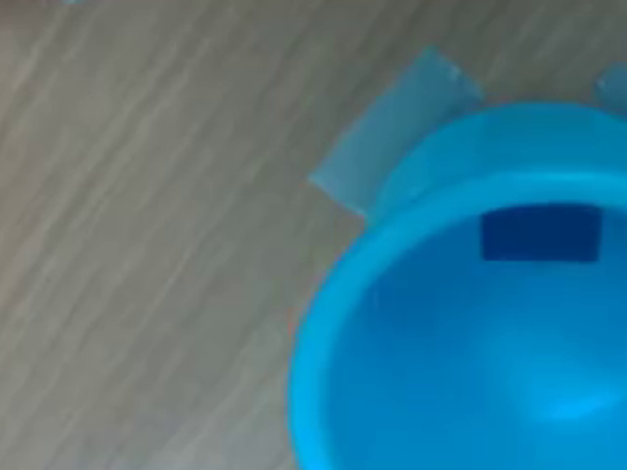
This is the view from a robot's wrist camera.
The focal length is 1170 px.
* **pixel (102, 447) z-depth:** 320 mm
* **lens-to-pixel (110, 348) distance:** 308 mm
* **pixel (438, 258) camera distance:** 277 mm
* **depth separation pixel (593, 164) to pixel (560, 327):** 82 mm
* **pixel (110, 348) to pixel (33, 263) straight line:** 29 mm
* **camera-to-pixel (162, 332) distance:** 304 mm
